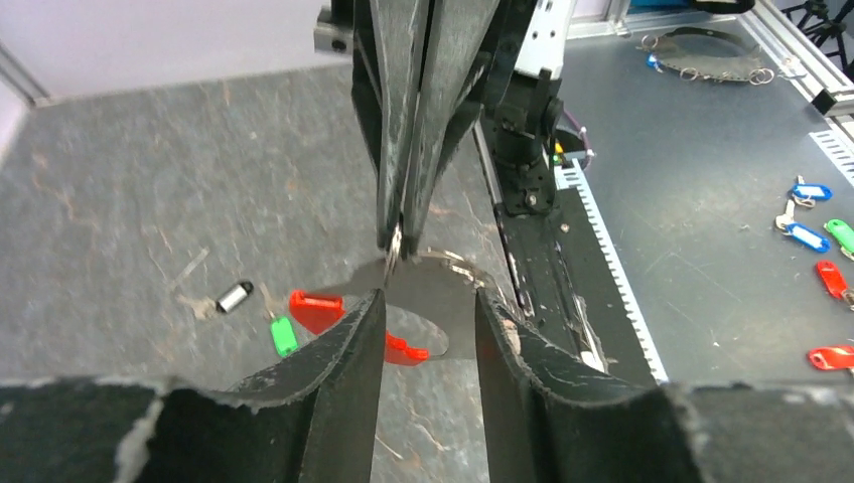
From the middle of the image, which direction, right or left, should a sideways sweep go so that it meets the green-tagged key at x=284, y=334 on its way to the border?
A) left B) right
A) left
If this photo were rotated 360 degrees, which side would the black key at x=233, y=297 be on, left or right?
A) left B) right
A) left
